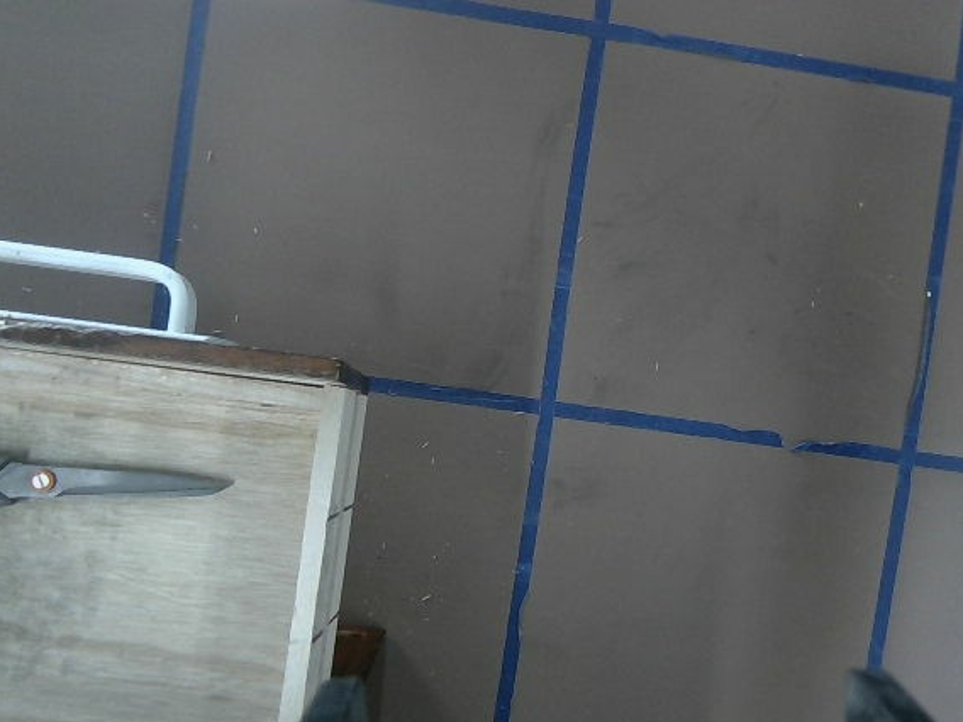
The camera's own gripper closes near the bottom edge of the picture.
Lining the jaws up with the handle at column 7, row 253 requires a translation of 9.7 inches left and 4.2 inches up.
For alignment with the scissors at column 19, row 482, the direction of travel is left.
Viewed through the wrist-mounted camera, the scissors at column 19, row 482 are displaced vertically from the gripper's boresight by 0.1 inches up.
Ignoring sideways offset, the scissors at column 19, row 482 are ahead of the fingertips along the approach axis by 7.9 inches.
